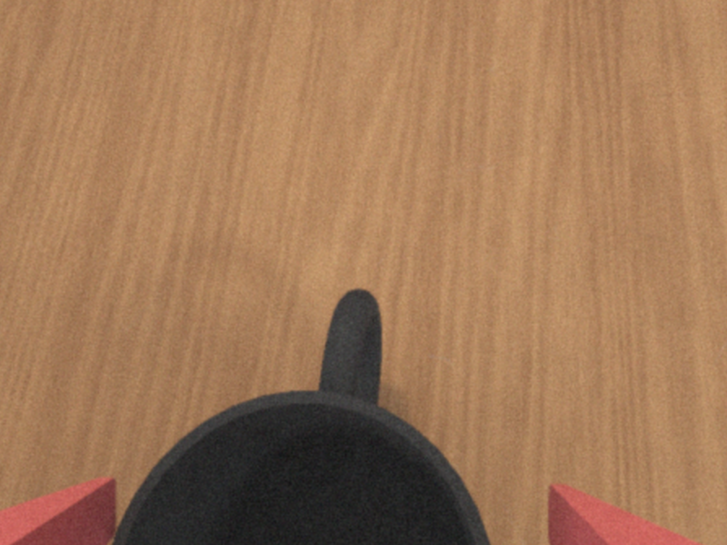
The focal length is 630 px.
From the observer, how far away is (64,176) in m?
0.277

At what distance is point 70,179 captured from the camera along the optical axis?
0.276 m

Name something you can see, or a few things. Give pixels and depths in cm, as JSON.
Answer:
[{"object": "mug", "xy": [306, 514], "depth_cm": 20.7}]

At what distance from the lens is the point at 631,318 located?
22.2 cm

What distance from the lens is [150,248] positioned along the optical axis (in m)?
0.258

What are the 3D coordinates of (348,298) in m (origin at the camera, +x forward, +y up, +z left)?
(0.170, -0.007, 0.004)

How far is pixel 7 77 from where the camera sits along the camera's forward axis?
302mm

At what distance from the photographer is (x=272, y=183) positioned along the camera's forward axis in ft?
0.860

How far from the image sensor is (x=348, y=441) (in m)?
0.214

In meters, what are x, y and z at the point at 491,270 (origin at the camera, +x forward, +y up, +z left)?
(0.235, 0.001, -0.049)

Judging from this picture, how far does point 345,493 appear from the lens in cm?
20.8
